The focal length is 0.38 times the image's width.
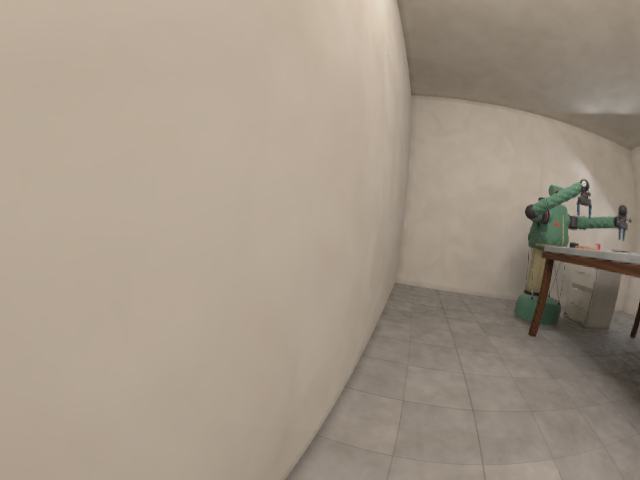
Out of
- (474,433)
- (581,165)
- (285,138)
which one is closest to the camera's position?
(285,138)

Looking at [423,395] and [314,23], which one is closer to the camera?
[314,23]

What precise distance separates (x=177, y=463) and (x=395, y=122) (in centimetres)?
148.0

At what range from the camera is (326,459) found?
1.582 ft

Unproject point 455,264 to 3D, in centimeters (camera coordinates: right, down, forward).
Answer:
(171.9, 31.1, 273.8)

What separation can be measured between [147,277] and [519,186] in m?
3.590

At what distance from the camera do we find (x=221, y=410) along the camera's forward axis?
0.652 feet

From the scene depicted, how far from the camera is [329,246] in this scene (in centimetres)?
44.0

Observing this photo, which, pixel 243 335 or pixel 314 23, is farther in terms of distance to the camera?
pixel 314 23

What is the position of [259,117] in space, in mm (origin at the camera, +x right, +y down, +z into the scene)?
(-58, -117, 206)

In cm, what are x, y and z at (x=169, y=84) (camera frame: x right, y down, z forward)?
(-9.7, -10.1, 11.3)

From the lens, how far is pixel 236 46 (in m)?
0.153

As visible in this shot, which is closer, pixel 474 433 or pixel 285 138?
pixel 285 138

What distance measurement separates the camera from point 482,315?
6.026ft

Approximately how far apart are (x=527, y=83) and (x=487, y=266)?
2382 mm

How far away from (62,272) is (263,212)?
0.189m

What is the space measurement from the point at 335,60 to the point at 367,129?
278mm

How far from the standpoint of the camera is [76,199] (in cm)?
7.7

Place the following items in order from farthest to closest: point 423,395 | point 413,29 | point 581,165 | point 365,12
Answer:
point 581,165
point 413,29
point 423,395
point 365,12

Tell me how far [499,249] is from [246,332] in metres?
3.278

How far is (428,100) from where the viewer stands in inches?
109.31

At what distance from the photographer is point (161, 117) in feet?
0.381

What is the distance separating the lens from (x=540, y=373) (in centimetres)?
79.5
